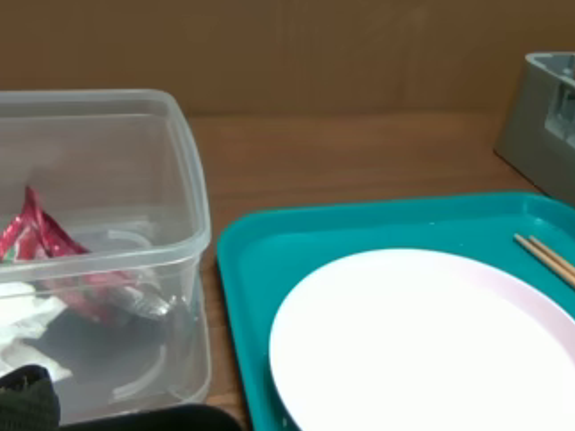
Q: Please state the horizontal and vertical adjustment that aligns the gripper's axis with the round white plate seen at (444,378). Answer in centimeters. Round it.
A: 6 to the right, 16 down
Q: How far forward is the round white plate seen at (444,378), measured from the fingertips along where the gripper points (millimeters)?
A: 172
